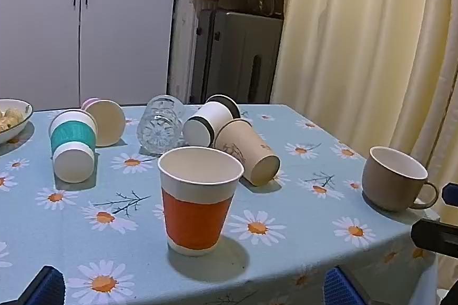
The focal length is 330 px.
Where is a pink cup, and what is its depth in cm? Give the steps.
Location: (105, 121)
Opposite edges: (97, 97), (116, 143)
Apparent size = sqrt((116 - 97)^2 + (143 - 97)^2) = 50 px
Physical size ≈ 8.1 cm
Distance from the camera = focal length * physical size / apparent size = 330 * 8.1 / 50 = 53.5 cm
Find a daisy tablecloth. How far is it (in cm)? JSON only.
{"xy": [11, 227], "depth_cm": 32.0}
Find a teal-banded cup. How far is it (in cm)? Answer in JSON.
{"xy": [72, 149], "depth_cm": 38.4}
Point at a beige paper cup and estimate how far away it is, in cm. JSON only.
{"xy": [247, 151], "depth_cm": 44.1}
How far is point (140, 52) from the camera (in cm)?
168.0
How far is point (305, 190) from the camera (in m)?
0.46
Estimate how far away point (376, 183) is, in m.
0.42
